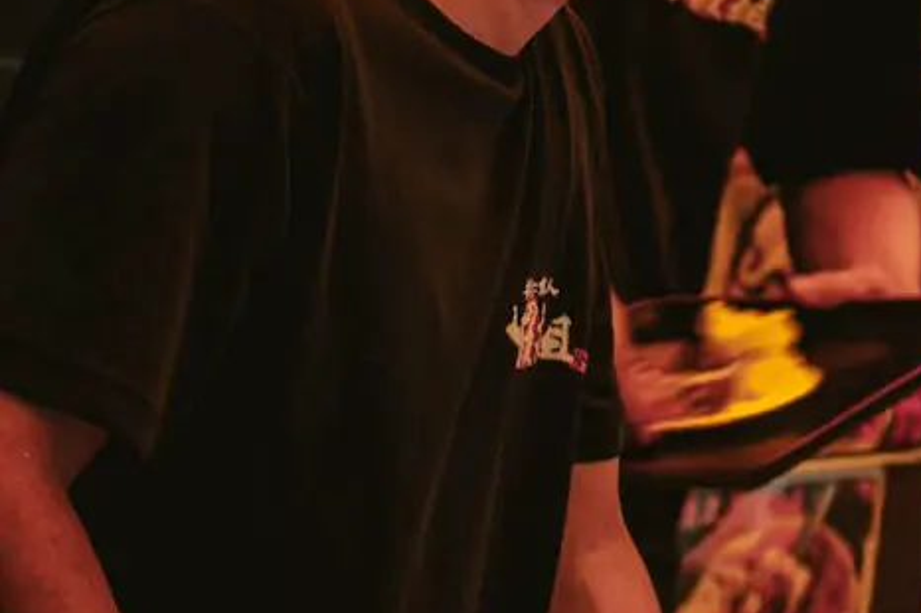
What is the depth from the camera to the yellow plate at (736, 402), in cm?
377.9
